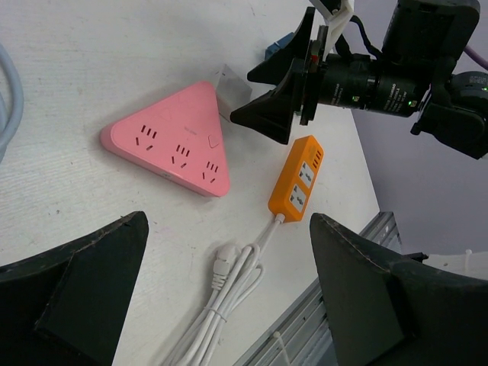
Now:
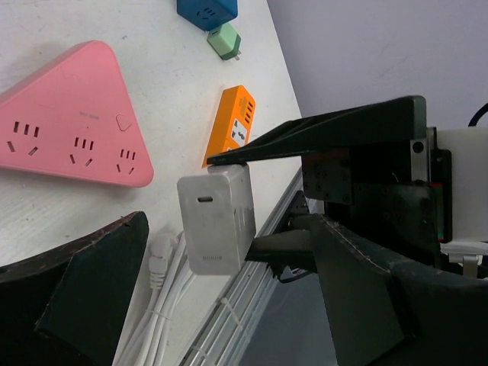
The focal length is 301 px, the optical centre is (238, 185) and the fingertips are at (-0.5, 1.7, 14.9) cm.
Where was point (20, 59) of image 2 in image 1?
[152, 92]
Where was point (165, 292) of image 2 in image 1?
[223, 293]
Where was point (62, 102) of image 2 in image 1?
[174, 118]
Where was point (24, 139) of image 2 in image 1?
[146, 138]
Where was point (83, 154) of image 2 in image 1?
[181, 158]
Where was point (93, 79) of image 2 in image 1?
[197, 106]
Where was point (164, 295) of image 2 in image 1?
[222, 295]
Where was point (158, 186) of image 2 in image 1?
[231, 205]
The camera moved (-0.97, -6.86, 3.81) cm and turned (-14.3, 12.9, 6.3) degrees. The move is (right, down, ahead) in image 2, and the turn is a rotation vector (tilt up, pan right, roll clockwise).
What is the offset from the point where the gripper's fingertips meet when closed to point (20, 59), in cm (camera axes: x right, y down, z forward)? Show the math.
In image 1: (152, 92)
Lens distortion: small
Corrected for the turn = (152, 92) rotated by (14.3, -12.9, -6.3) degrees = (38, 2)
Parallax in y = 2 - 59 = -57 px
Pixels from centre = 2 - 185 = -183 px
Depth = (focal length * move down - pixels from centre * move ahead) / parallax = (301 * (-6.86) - (-183) * 3.81) / (-57) = (-2064.86 - (-697.23)) / (-57) = -1367.63 / (-57) = 24.0 cm
Right of the camera ≈ -17.6 cm
Down from the camera ≈ -10.2 cm
From the fingertips = (right, down, depth) - fingertips = (-17.6, -10.2, 24.0) - (-0.5, 1.7, 14.9) = (-17.1, -11.9, 9.1) cm
Would closing now pinch that exact spot? no
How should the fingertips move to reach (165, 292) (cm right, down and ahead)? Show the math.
In image 1: (223, 293)
Lens distortion: small
Corrected for the turn = (223, 293) rotated by (14.3, -12.9, -6.3) degrees = (164, 220)
Parallax in y = 220 - 292 = -72 px
Pixels from centre = 220 - 185 = 35 px
Depth = (focal length * move down - pixels from centre * move ahead) / parallax = (301 * (-6.86) - 35 * 3.81) / (-72) = (-2064.86 - 133.35) / (-72) = -2198.21 / (-72) = 30.5 cm
Right of the camera ≈ -7.5 cm
Down from the camera ≈ 10.9 cm
From the fingertips = (right, down, depth) - fingertips = (-7.5, 10.9, 30.5) - (-0.5, 1.7, 14.9) = (-7.0, 9.2, 15.6) cm
Would closing now pinch that exact spot? no
